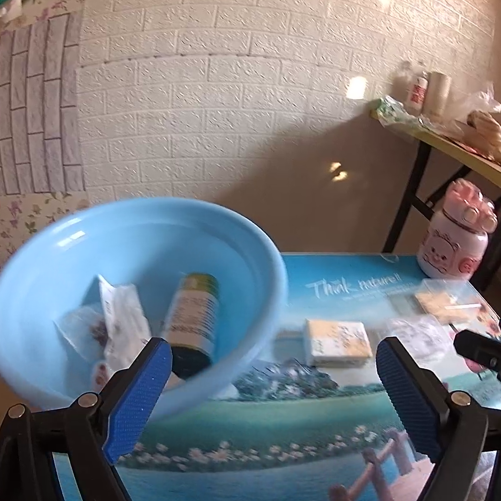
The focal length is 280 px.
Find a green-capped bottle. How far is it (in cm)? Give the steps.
Position in the image: (191, 314)
Edges: (164, 323), (214, 328)
Apparent size = sqrt((214 - 164)^2 + (328 - 323)^2) = 50 px
Real size: about 4.2 cm
Distance from the camera = focal length * real size / apparent size = 280 * 4.2 / 50 = 23.5 cm
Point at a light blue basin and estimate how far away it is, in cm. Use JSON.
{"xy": [44, 272], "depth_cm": 21.1}
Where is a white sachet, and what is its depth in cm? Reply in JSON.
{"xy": [122, 314], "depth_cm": 23.5}
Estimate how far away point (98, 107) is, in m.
0.609
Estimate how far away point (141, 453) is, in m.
0.164
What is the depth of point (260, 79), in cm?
66.5
